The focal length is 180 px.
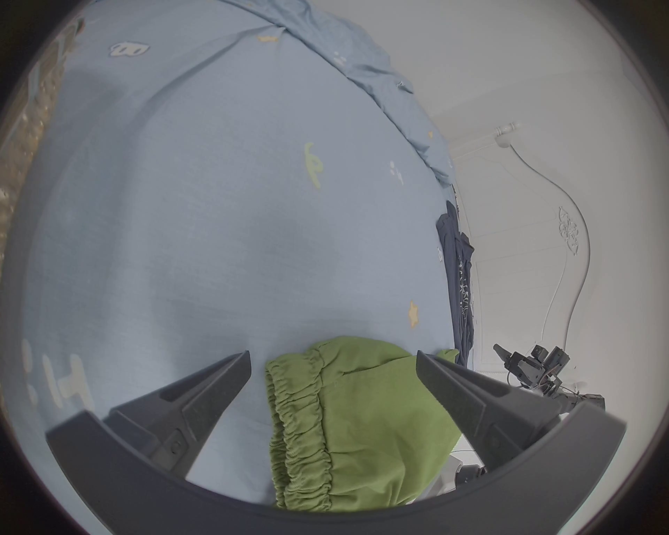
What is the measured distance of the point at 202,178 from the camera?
0.086 meters

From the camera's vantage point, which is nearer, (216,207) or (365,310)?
(216,207)

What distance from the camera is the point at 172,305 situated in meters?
0.068

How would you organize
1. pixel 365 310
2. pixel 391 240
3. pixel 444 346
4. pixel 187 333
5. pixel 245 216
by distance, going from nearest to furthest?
pixel 187 333 → pixel 245 216 → pixel 365 310 → pixel 391 240 → pixel 444 346

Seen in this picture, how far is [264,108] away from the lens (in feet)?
0.400

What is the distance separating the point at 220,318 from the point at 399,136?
0.524 m

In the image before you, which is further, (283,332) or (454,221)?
(454,221)

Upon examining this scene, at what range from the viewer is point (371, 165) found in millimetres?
232

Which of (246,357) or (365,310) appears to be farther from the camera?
(365,310)

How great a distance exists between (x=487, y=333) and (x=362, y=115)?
968 millimetres

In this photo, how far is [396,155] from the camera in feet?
1.059

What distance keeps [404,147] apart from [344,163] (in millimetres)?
315

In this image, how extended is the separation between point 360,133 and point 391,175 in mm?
86

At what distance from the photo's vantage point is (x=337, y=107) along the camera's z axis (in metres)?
0.206

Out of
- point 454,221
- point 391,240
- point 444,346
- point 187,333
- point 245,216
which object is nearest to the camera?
point 187,333

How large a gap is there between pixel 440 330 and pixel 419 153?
0.527 m

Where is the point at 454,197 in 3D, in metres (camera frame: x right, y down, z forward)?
(0.657, -0.385, 0.837)

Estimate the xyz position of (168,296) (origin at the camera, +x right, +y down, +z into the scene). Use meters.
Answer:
(-0.080, 0.014, 0.067)

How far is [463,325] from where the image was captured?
1.591 ft

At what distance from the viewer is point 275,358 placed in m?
0.100

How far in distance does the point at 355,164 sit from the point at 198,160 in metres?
0.173

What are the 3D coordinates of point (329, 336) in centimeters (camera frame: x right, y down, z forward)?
(-0.4, 5.3, 13.3)

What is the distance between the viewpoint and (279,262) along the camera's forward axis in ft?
0.377
